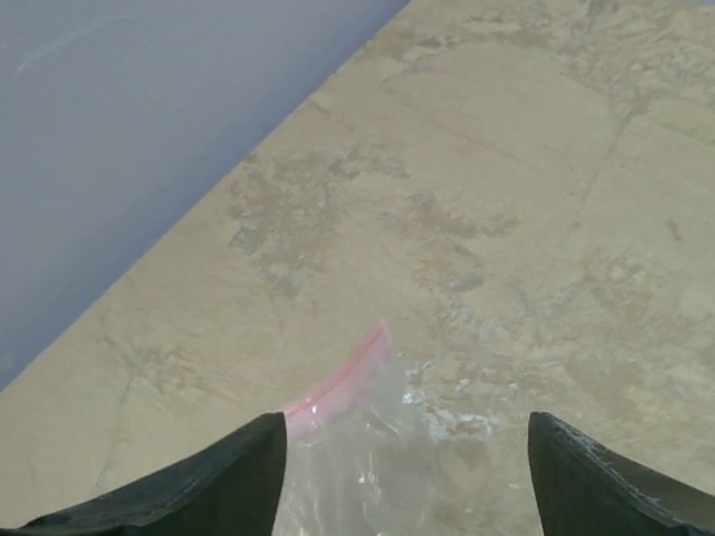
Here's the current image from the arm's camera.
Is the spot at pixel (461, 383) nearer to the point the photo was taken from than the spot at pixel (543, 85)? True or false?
True
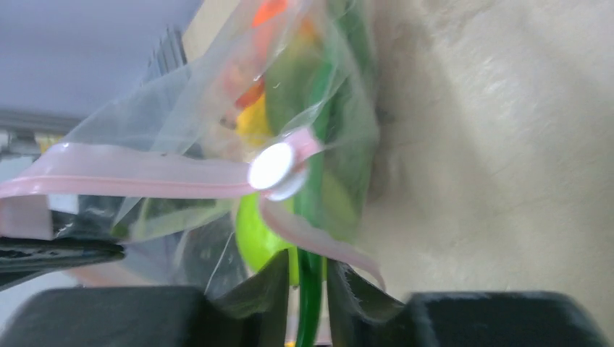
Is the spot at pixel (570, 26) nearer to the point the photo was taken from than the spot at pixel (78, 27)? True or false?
True
